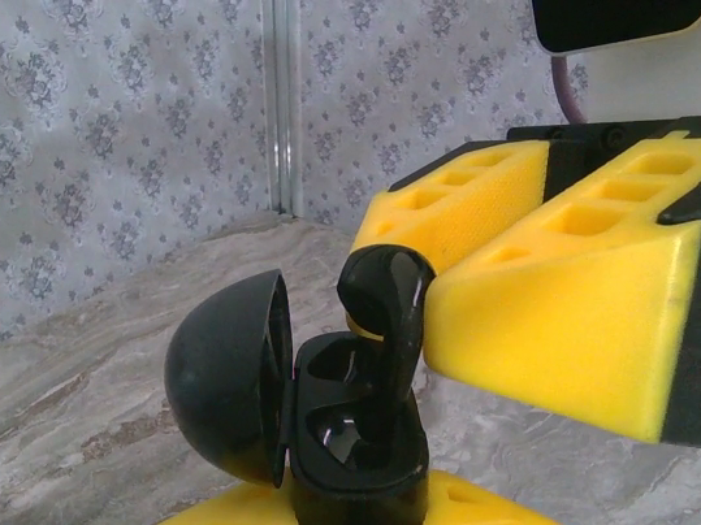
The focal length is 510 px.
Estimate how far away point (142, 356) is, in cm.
50.2
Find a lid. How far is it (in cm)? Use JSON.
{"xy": [230, 350], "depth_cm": 6.9}
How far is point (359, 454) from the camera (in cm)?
7.2
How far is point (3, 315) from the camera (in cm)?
53.3
